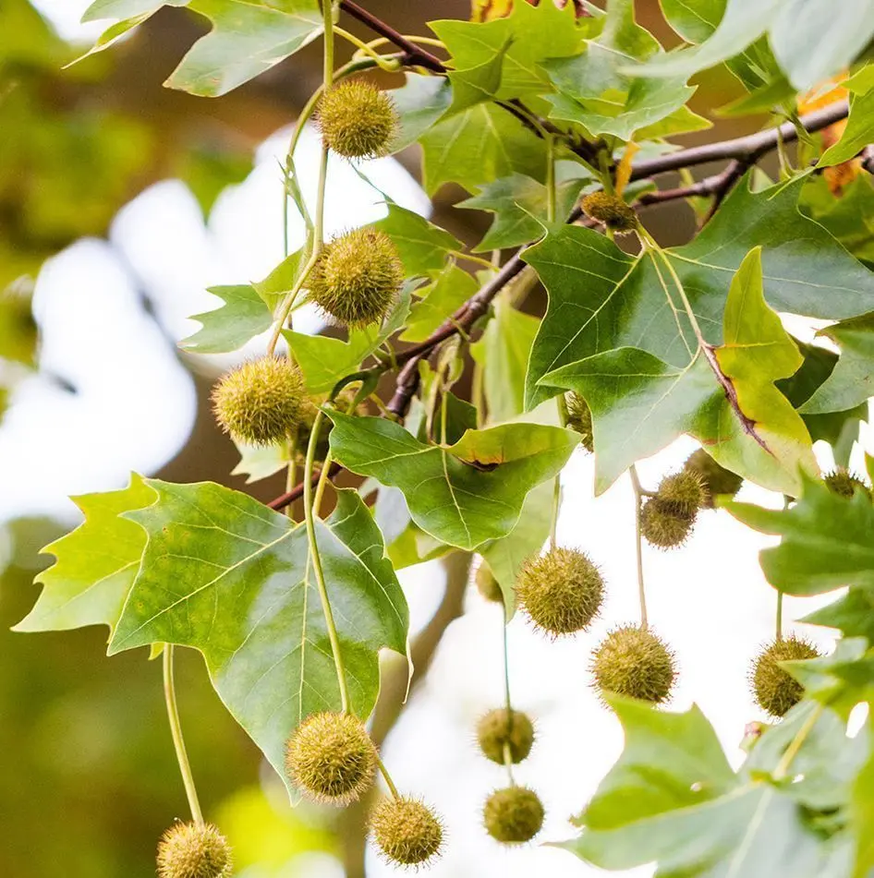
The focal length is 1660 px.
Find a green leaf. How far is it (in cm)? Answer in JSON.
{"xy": [264, 604], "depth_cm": 48.8}
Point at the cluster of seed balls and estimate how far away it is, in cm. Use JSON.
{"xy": [350, 776], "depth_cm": 45.3}
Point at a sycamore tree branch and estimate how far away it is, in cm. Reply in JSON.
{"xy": [517, 263], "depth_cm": 51.8}
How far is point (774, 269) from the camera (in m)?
0.483
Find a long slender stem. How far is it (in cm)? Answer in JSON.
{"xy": [317, 563], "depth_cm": 47.6}
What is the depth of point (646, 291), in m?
0.490
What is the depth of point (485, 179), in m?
0.572
